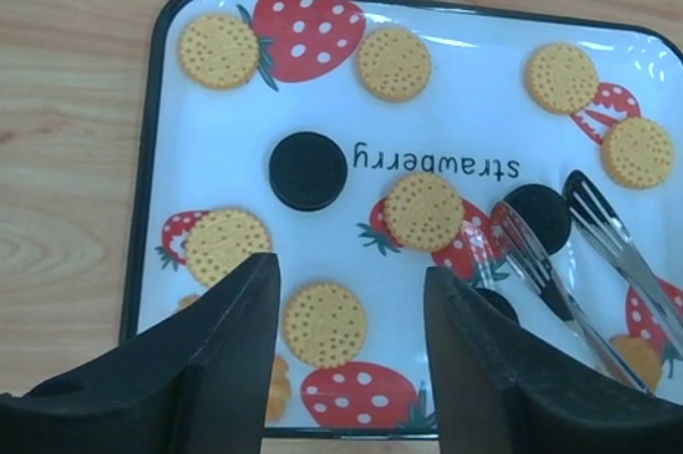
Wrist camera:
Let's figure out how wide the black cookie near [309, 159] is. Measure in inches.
The black cookie near [309, 159] is roughly 1.8 in across.
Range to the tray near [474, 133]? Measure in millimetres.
From where the picture was taken, the tray near [474, 133] is about 407 mm away.
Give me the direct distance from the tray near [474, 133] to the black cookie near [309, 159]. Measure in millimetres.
distance from the tray near [474, 133] to the black cookie near [309, 159] is roughly 108 mm
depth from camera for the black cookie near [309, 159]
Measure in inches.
The z-distance from the camera to the black cookie near [309, 159] is 15.1 in.
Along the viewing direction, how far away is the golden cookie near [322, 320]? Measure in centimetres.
The golden cookie near [322, 320] has a depth from the camera of 36.5 cm.
